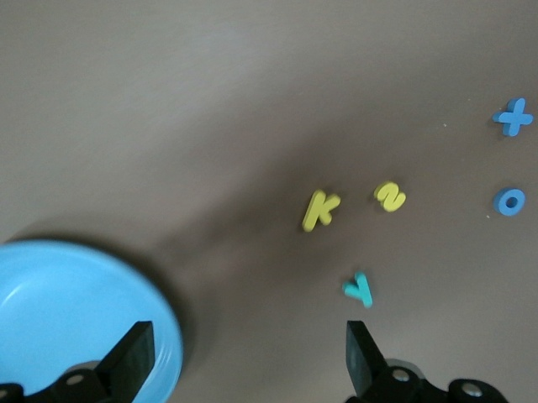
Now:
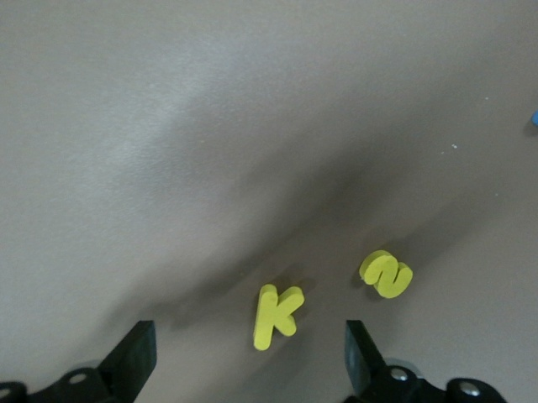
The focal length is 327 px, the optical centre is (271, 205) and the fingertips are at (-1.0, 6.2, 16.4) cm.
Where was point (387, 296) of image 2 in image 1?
[388, 210]
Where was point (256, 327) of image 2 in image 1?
[307, 216]
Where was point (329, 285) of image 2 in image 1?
[355, 197]
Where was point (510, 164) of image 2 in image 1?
[475, 142]
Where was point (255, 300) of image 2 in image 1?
[310, 197]
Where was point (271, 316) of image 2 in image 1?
[318, 210]
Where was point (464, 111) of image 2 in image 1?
[454, 104]
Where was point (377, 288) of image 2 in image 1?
[383, 204]
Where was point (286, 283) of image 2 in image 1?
[330, 190]
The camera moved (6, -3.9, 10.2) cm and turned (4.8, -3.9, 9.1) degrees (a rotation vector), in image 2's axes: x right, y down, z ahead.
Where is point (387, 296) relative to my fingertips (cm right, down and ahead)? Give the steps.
In image 1: (388, 210)
Lens distortion: small
Corrected for the turn = (388, 210) rotated by (-4.8, 3.9, -9.1) degrees = (416, 217)
Disparity in y = 217 − 296 = -79 px
Pixels from centre = 217 − 205 = 12 px
Depth = (focal length × move down − pixels from centre × move ahead) / disparity = (327 × (-3.9) − 12 × 10.2) / (-79) = (-1275.3 − 122.4) / (-79) = -1397.7 / (-79) = 17.7 cm
Right of the camera = (x − centre x) × depth / focal length = (387 − 271) × 17.7 / 327 = 6.3 cm
Down from the camera = (y − centre y) × depth / focal length = (296 − 205) × 17.7 / 327 = 4.9 cm
Offset = (right, down, depth) − fingertips = (6.3, 4.9, 17.7) − (-1.0, 6.2, 16.4) = (7.3, -1.3, 1.3) cm
Is that point where the fingertips would close? no
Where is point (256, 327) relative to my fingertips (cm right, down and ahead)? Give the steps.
In image 1: (307, 216)
Lens distortion: small
Corrected for the turn = (307, 216) rotated by (-4.8, 3.9, -9.1) degrees = (333, 236)
Disparity in y = 236 − 327 = -91 px
Pixels from centre = 236 − 205 = 31 px
Depth = (focal length × move down − pixels from centre × move ahead) / disparity = (327 × (-3.9) − 31 × 10.2) / (-91) = (-1275.3 − 316.2) / (-91) = -1591.5 / (-91) = 17.5 cm
Right of the camera = (x − centre x) × depth / focal length = (256 − 271) × 17.5 / 327 = -0.8 cm
Down from the camera = (y − centre y) × depth / focal length = (327 − 205) × 17.5 / 327 = 6.5 cm
Offset = (right, down, depth) − fingertips = (-0.8, 6.5, 17.5) − (-1.0, 6.2, 16.4) = (0.2, 0.3, 1.1) cm
Is that point where the fingertips would close? maybe
